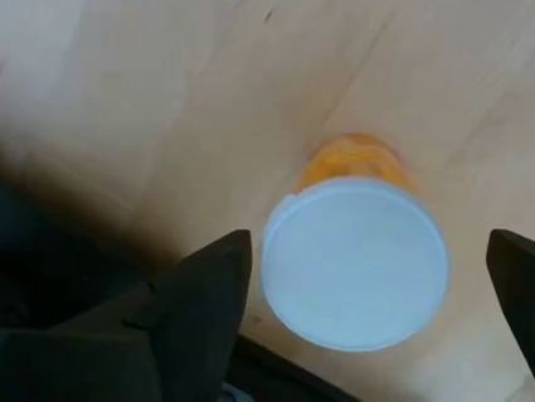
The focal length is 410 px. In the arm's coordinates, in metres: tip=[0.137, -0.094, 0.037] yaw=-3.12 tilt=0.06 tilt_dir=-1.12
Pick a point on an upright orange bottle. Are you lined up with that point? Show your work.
Upright orange bottle: at (354, 245)
Where the gripper would land: (363, 249)
Offset right in the image ~ -0.003 m
Offset up in the image ~ 0.010 m
Image right, in the arm's axes = (cos(yaw), sin(yaw)) = (cos(-3.12), sin(-3.12)) = (-1.000, -0.022)
Image up, in the arm's axes = (-sin(yaw), cos(yaw)) = (0.022, -1.000)
Move = offset right * image right + offset up * image up = -0.003 * (-1.000, -0.022) + 0.010 * (0.022, -1.000) = (0.003, -0.010) m
Goal = tip + move = (0.137, -0.094) + (0.003, -0.010) = (0.140, -0.104) m
Length of the move = sqrt(0.003**2 + (-0.010)**2) = 0.010 m
Lined up (within 0.02 m)? 0.010 < 0.02, so yes
